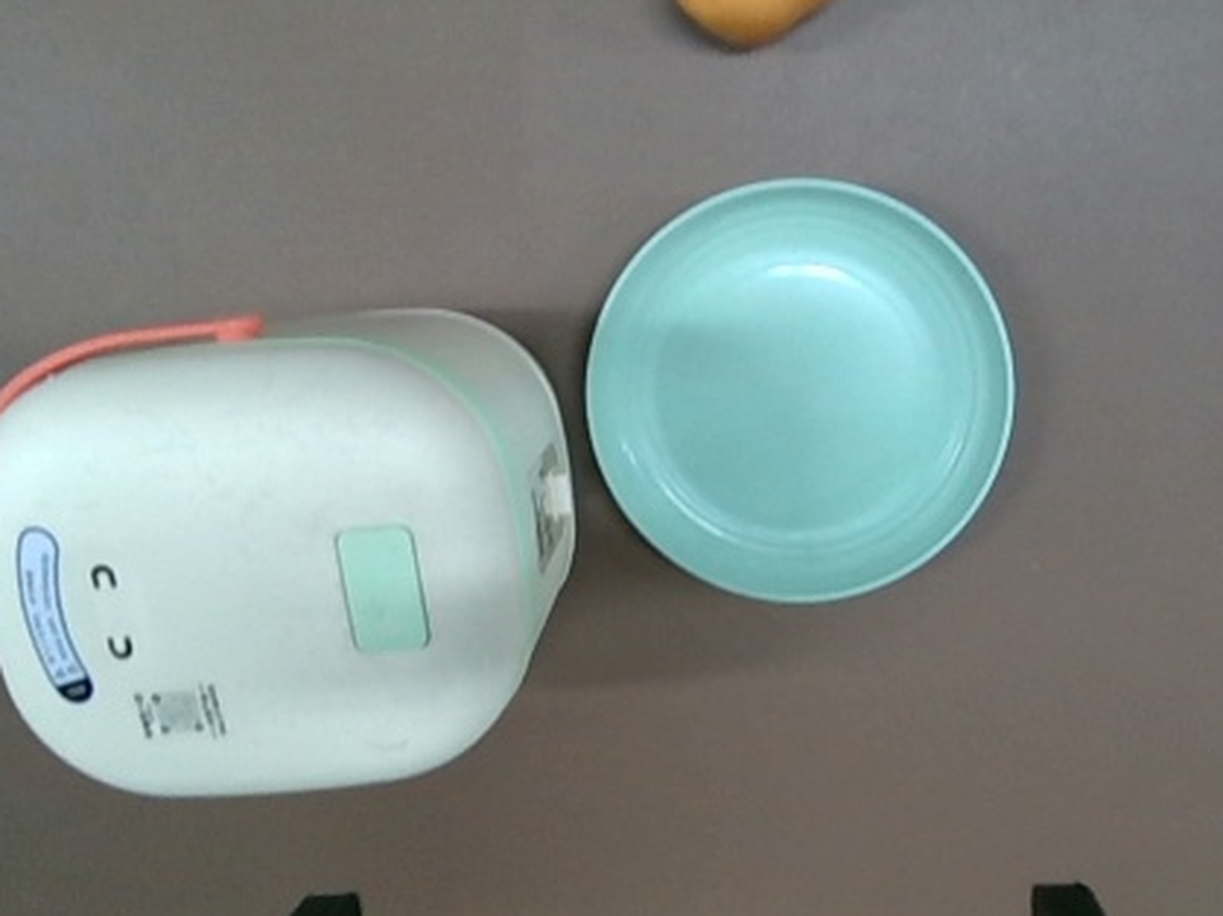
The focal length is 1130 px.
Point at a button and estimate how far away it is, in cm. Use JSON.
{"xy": [383, 587], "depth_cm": 37.9}
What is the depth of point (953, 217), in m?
0.530
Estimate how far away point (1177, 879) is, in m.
0.619
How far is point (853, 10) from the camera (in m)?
0.507
